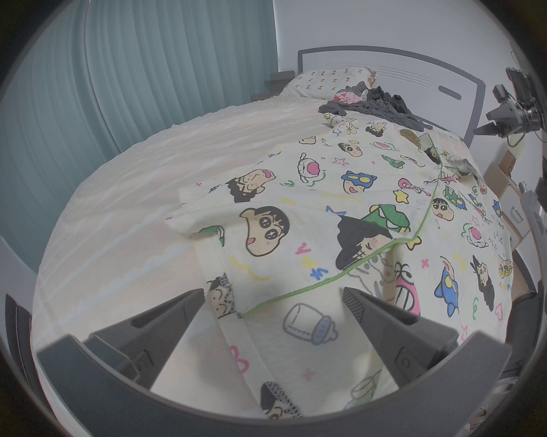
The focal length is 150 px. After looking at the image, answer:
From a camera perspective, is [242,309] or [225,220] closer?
[242,309]

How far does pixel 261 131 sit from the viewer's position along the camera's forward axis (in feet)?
1.143

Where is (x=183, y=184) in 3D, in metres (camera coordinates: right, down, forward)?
(-0.141, -0.055, 0.211)

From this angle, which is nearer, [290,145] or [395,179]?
[395,179]

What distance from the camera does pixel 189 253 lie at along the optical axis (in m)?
0.127

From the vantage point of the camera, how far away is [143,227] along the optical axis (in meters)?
0.157

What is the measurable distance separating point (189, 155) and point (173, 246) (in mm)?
248

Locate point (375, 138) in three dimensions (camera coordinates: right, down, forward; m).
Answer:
(0.237, -0.185, 0.271)

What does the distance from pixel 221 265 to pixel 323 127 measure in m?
0.398

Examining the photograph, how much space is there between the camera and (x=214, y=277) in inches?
4.31

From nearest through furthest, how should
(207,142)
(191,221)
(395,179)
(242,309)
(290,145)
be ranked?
(242,309)
(191,221)
(395,179)
(290,145)
(207,142)

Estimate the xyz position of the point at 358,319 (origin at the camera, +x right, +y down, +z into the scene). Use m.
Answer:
(0.048, 0.056, 0.065)

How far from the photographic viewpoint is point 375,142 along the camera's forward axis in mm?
260

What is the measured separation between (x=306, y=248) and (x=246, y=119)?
51.9 cm

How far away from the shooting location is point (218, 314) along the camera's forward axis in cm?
9.0

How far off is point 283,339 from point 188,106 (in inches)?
57.97

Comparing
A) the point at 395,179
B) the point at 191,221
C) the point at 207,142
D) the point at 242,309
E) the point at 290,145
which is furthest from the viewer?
the point at 207,142

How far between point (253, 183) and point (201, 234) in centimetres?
8.5

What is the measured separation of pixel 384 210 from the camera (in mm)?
130

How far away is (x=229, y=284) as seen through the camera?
0.103 meters

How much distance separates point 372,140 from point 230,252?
0.356m

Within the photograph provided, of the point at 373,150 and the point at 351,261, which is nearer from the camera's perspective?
the point at 351,261

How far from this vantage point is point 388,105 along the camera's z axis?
0.453m
